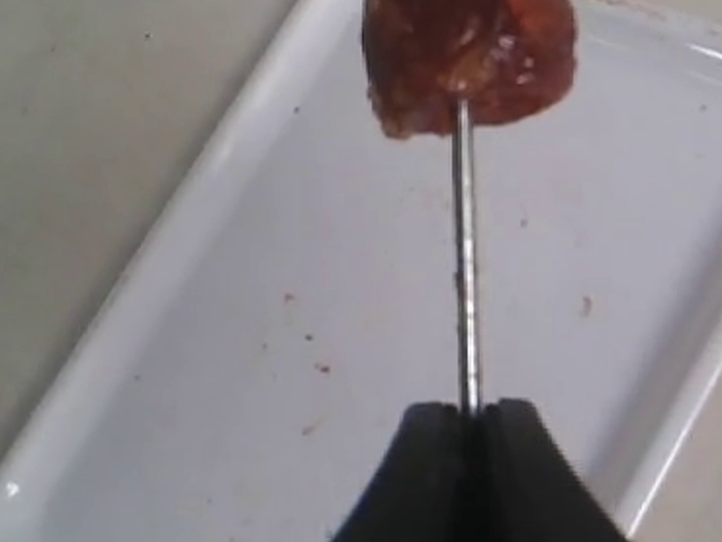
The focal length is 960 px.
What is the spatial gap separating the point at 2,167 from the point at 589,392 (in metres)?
0.273

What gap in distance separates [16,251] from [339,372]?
16.3cm

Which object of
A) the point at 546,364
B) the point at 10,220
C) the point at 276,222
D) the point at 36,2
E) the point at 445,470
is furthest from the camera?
the point at 36,2

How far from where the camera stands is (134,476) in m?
0.327

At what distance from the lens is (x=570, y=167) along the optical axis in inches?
11.10

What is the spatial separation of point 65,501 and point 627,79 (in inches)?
8.98

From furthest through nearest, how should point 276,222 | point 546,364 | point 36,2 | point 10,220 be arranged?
1. point 36,2
2. point 10,220
3. point 276,222
4. point 546,364

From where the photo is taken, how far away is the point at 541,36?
0.343 feet

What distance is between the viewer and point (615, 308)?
26.2cm

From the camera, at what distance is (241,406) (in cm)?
31.5

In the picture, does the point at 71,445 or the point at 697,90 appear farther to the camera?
the point at 71,445

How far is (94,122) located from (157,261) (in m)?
0.087

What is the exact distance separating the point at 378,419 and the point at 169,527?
3.05 inches

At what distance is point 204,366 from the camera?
1.074 ft

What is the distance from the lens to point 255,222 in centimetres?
33.7

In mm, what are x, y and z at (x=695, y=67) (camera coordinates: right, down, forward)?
(97, -59, 270)

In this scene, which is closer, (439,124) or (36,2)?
(439,124)

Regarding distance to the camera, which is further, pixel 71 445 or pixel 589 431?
pixel 71 445

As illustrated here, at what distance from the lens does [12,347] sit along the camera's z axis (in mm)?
378

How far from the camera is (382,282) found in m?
0.303

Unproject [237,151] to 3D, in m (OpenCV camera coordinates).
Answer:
(-0.043, -0.042, 0.345)

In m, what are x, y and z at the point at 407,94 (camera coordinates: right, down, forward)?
(0.005, -0.020, 0.107)

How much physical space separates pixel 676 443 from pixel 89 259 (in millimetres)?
229
